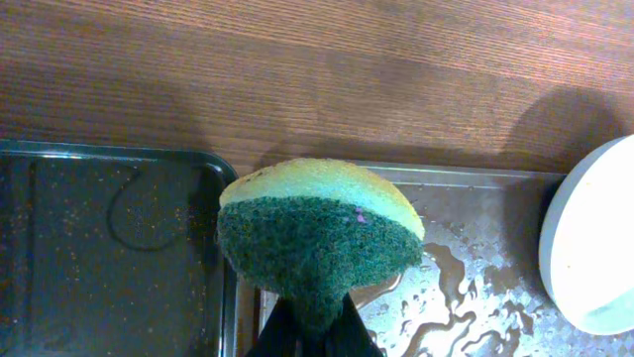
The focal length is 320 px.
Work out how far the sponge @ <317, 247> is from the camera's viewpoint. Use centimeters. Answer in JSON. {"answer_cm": 7.3}
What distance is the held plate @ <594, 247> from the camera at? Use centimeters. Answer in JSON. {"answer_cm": 30.3}
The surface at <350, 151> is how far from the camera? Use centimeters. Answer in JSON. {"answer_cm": 24.1}
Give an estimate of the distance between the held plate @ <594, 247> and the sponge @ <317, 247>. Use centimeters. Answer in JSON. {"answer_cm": 35.4}
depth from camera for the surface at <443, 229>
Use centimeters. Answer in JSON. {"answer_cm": 26.7}
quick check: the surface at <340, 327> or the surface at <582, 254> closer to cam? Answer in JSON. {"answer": "surface at <340, 327>"}
